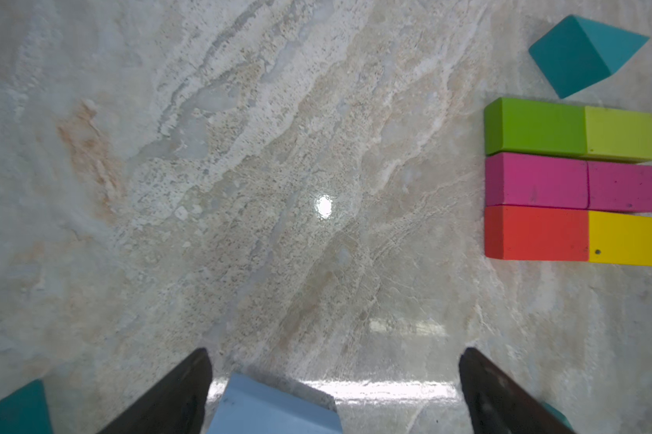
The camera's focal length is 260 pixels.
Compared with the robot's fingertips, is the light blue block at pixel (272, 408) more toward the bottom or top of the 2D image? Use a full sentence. The light blue block at pixel (272, 408) is nearer the bottom of the 2D image than the robot's fingertips.
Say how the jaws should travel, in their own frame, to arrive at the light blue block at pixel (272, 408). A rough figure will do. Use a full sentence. You'd move 3 centimeters to the left, 4 centimeters down and 1 centimeter forward.
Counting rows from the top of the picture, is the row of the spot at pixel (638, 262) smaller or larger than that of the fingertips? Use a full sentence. The row number is smaller for the spot at pixel (638, 262).
